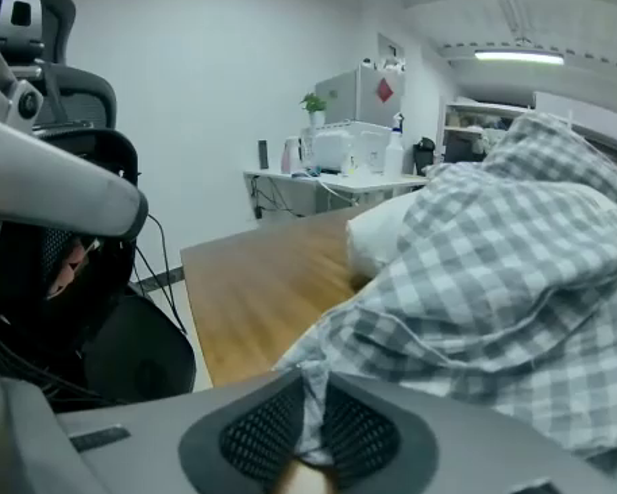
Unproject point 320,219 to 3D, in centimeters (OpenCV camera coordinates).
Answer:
(2.7, -6.2, 45.1)

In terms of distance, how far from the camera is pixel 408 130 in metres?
2.154

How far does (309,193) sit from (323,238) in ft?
5.364

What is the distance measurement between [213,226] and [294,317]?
5.098ft

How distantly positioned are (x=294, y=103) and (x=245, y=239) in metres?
1.675

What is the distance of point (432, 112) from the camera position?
8.668ft

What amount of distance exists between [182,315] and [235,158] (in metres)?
1.178

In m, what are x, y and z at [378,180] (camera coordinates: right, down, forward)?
(0.299, -0.293, 0.837)

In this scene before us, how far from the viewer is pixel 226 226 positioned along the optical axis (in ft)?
5.219

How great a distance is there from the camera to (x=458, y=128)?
2606mm

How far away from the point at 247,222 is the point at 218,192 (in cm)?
34.6

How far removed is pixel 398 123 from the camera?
2.513ft

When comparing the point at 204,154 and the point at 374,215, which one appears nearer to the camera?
the point at 374,215

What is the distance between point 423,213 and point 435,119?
12.639 feet

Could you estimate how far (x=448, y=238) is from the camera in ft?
0.354

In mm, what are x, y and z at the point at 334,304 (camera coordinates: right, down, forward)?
(26, 58, 198)

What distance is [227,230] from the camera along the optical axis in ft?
5.274

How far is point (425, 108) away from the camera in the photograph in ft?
8.226

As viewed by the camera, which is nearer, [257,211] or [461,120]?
[257,211]

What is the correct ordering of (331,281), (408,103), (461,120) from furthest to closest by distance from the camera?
(461,120) → (408,103) → (331,281)

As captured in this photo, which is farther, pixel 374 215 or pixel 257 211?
pixel 257 211

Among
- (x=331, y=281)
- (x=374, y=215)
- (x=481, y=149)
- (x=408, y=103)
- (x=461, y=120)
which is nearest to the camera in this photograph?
(x=374, y=215)

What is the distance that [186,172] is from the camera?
1298 millimetres
